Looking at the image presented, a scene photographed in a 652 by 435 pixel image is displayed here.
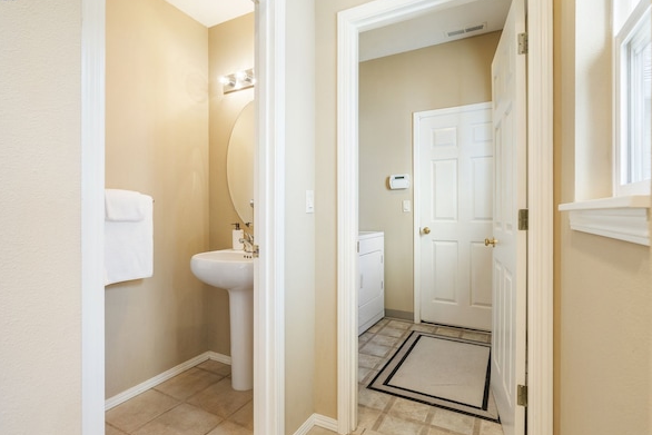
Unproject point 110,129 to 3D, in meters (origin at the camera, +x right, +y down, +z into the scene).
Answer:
(-1.28, -0.52, 1.82)

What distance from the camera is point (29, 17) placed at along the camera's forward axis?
0.61m

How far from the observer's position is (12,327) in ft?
1.90

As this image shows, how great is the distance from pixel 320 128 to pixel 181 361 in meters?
1.90

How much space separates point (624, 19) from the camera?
2.93 feet

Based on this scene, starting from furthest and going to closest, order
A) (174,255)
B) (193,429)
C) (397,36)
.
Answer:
(397,36) > (174,255) > (193,429)

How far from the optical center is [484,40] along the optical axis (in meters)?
2.92

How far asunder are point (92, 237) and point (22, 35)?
0.42 meters

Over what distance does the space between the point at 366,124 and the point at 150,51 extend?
2.16 metres

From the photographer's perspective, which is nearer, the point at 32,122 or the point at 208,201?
the point at 32,122

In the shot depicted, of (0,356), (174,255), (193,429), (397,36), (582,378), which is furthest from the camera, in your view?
(397,36)

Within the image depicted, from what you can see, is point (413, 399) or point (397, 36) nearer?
point (413, 399)

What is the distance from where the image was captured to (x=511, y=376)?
1398 mm

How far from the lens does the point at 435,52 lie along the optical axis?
311cm

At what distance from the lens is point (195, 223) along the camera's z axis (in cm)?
235

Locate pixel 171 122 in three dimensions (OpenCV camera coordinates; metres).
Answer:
(-1.08, -0.66, 2.16)

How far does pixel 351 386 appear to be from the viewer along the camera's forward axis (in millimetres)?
1573

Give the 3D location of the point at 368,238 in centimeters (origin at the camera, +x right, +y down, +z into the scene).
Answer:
(41, 20, 296)

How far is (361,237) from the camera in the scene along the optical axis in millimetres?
2810

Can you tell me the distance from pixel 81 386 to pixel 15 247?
1.10 feet

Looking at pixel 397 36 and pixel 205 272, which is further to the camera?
pixel 397 36

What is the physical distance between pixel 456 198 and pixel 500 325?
164 centimetres

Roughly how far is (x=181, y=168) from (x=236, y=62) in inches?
34.8
